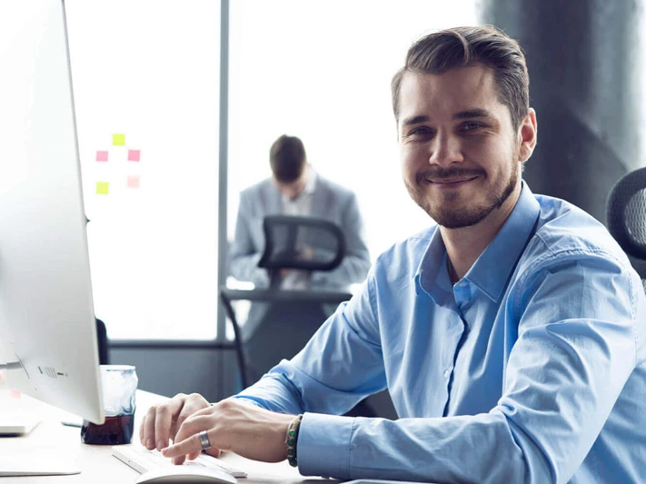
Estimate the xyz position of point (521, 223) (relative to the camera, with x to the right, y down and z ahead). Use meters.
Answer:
(0.30, -0.03, 1.28)

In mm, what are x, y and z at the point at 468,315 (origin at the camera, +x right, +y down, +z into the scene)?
(218, 111, 1263)

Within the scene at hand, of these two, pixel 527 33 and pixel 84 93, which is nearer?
pixel 527 33

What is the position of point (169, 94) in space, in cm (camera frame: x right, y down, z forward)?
(-85, -82, 459)

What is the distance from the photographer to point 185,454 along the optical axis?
40.2 inches

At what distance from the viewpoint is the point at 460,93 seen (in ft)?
4.20

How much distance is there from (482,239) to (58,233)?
2.35ft

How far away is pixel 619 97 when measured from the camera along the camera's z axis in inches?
126

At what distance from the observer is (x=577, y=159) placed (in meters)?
3.21

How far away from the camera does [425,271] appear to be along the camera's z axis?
4.38ft

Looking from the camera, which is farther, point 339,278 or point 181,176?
point 181,176

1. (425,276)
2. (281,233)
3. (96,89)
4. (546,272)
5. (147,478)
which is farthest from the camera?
(96,89)

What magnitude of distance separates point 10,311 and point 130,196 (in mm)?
3598

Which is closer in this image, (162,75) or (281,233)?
(281,233)

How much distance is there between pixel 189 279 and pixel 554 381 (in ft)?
12.4

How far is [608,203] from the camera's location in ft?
4.88

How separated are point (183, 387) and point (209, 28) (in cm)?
201

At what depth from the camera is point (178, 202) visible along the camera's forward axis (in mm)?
4602

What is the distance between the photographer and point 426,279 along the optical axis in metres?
1.34

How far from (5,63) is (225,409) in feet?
1.67

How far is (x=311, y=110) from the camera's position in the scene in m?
4.60

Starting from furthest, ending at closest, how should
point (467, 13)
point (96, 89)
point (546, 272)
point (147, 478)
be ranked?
point (96, 89), point (467, 13), point (546, 272), point (147, 478)

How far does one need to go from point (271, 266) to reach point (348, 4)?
2.02 m
